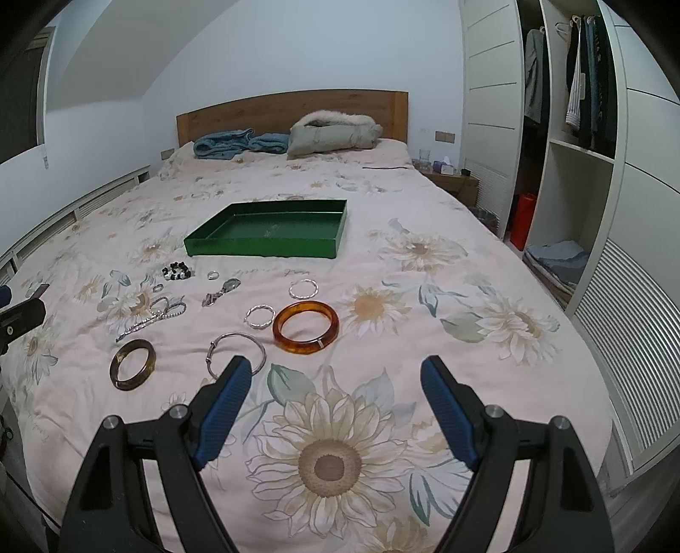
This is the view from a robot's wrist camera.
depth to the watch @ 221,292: 359 millimetres
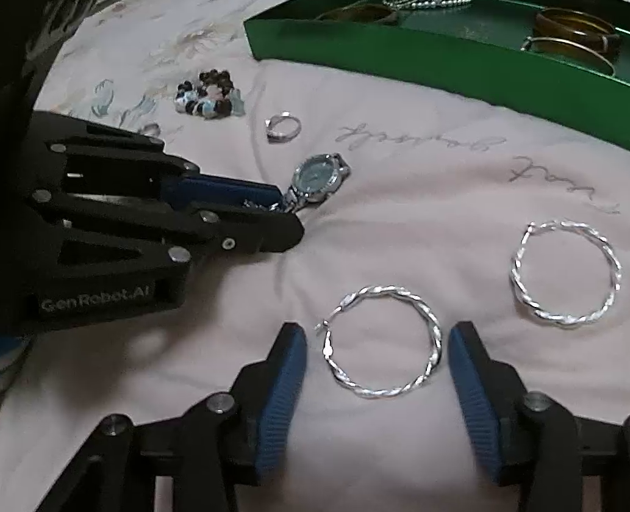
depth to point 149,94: 268 millimetres
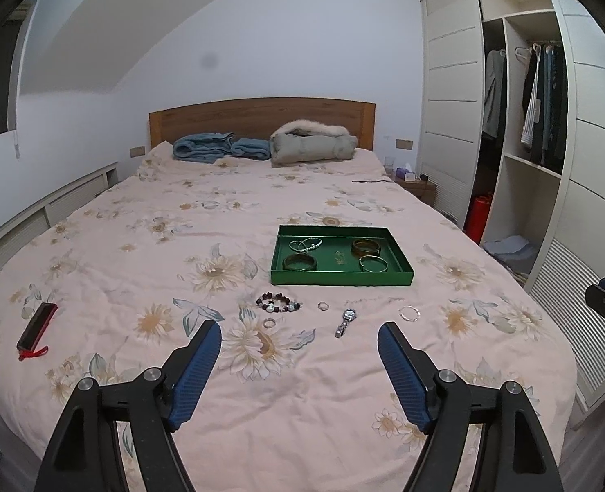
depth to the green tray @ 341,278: 495 millimetres
